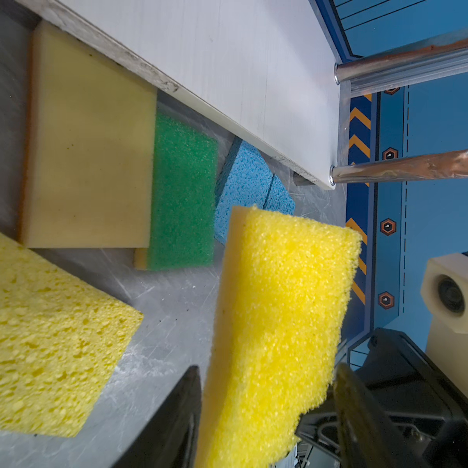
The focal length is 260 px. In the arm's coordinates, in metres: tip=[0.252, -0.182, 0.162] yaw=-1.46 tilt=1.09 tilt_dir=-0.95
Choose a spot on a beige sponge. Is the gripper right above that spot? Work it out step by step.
Beige sponge: pixel (90, 162)
Where the gripper would land: (229, 368)
Gap right in the picture ≈ 0.005 m (measured parallel to the ground, though from here the point appears left of the landing spot)
Gap up in the picture ≈ 0.089 m
Picture right, in the arm's axes = (cos(yaw), sin(yaw)) = (cos(-1.46), sin(-1.46)) = (0.111, -0.994)
Picture up, in the arm's axes = (-sin(yaw), cos(yaw)) = (0.994, 0.111)
Move = gap right * picture right + gap up * picture up = 0.005 * (0.111, -0.994) + 0.089 * (0.994, 0.111) = (0.089, 0.005) m
Target = tip + move = (0.252, -0.182) + (0.089, 0.005) = (0.341, -0.177) m
Length of the move = sqrt(0.089^2 + 0.005^2) = 0.089 m
Lined up (within 0.02 m)? 0.089 >= 0.02, so no
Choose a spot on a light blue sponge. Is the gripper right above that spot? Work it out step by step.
Light blue sponge: pixel (248, 182)
Where the gripper would land: (229, 368)
Gap right in the picture ≈ 0.181 m
Gap up in the picture ≈ 0.101 m
Picture right, in the arm's axes = (cos(yaw), sin(yaw)) = (cos(-1.46), sin(-1.46)) = (0.111, -0.994)
Picture up, in the arm's axes = (-sin(yaw), cos(yaw)) = (0.994, 0.111)
Move = gap right * picture right + gap up * picture up = 0.181 * (0.111, -0.994) + 0.101 * (0.994, 0.111) = (0.120, -0.169) m
Target = tip + move = (0.252, -0.182) + (0.120, -0.169) = (0.372, -0.351) m
Length of the move = sqrt(0.120^2 + (-0.169)^2) = 0.207 m
Lined up (within 0.02 m)? 0.207 >= 0.02, so no
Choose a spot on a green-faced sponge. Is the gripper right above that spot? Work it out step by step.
Green-faced sponge: pixel (183, 194)
Where the gripper would land: (229, 368)
Gap right in the picture ≈ 0.078 m (measured parallel to the ground, though from here the point appears left of the landing spot)
Gap up in the picture ≈ 0.077 m
Picture right, in the arm's axes = (cos(yaw), sin(yaw)) = (cos(-1.46), sin(-1.46)) = (0.111, -0.994)
Picture up, in the arm's axes = (-sin(yaw), cos(yaw)) = (0.994, 0.111)
Move = gap right * picture right + gap up * picture up = 0.078 * (0.111, -0.994) + 0.077 * (0.994, 0.111) = (0.085, -0.069) m
Target = tip + move = (0.252, -0.182) + (0.085, -0.069) = (0.337, -0.251) m
Length of the move = sqrt(0.085^2 + (-0.069)^2) = 0.109 m
Lined up (within 0.02 m)? 0.109 >= 0.02, so no
